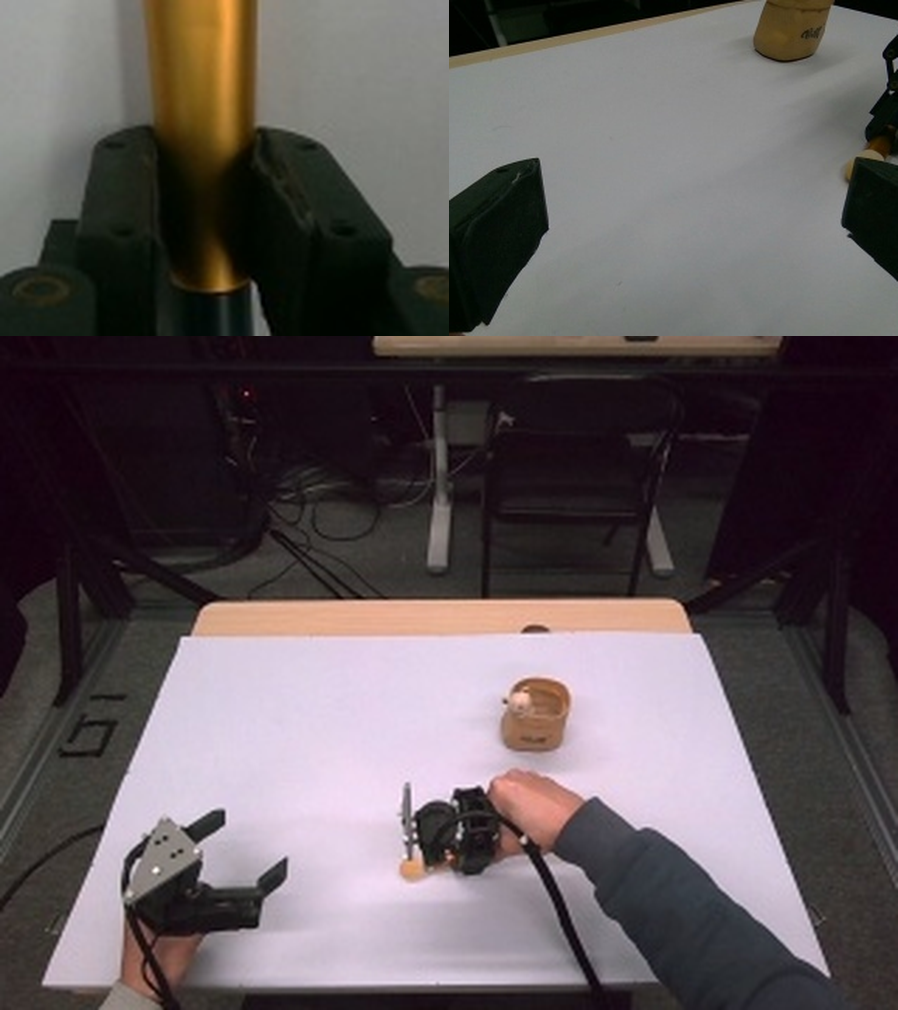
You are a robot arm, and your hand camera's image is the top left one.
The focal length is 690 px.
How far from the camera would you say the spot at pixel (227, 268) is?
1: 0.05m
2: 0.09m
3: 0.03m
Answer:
2
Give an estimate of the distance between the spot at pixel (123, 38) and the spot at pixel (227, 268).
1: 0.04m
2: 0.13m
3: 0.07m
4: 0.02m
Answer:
1
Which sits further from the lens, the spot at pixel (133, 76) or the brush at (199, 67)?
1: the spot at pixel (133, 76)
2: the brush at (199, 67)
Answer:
1
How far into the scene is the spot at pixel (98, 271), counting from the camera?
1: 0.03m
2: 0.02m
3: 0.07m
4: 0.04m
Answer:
3
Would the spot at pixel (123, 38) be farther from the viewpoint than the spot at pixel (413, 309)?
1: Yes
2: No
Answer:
1
